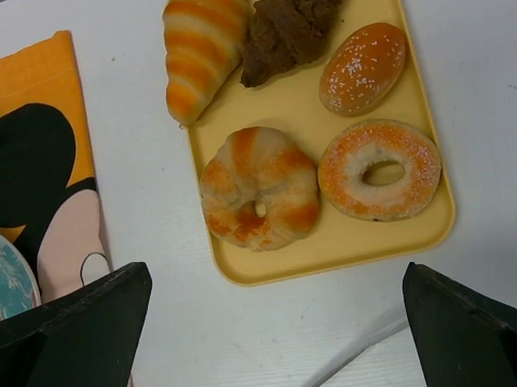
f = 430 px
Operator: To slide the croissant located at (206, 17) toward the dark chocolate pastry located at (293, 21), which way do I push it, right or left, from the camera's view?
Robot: Right
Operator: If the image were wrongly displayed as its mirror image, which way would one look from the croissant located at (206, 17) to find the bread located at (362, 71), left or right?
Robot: Left
